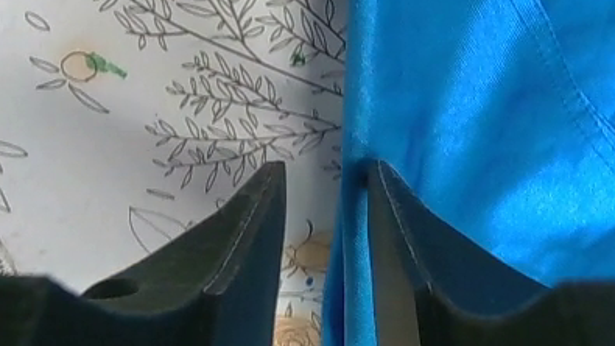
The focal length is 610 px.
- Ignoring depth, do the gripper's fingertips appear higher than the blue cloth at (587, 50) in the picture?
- no
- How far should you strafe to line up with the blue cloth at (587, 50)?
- right 75 millimetres
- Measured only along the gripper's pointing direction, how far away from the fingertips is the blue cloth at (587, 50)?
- 42 millimetres
